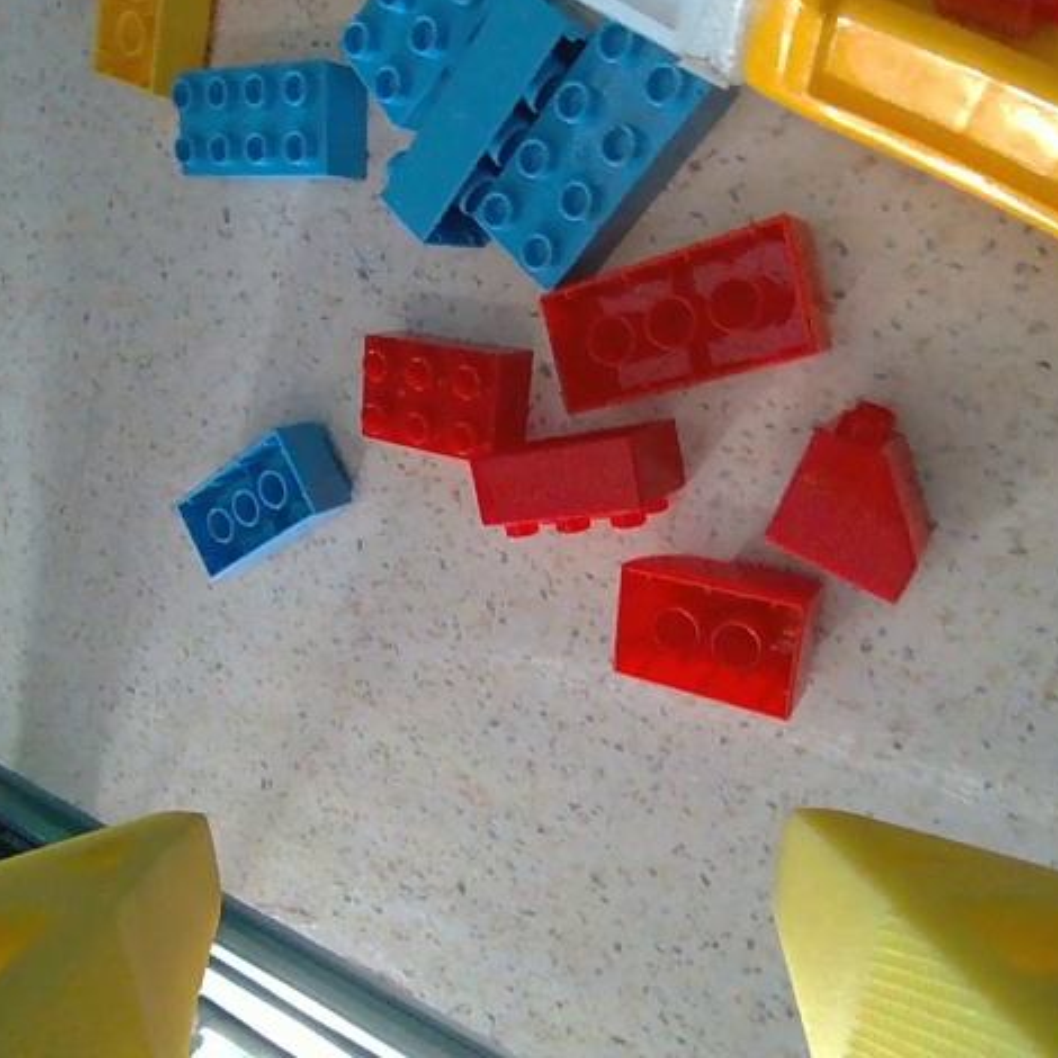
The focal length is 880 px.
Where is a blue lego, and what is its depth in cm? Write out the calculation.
Pixel: (259, 118)
Edge pixels: (270, 64), (270, 176)
Size in the image = 176 - 64 = 112 px
True size ~ 3.2 cm
Distance from the camera = focal length * true size / size in the image = 880 * 3.2 / 112 = 25.1 cm
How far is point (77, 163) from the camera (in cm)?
34.5
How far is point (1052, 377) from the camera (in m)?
0.19
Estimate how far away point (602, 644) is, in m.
0.27
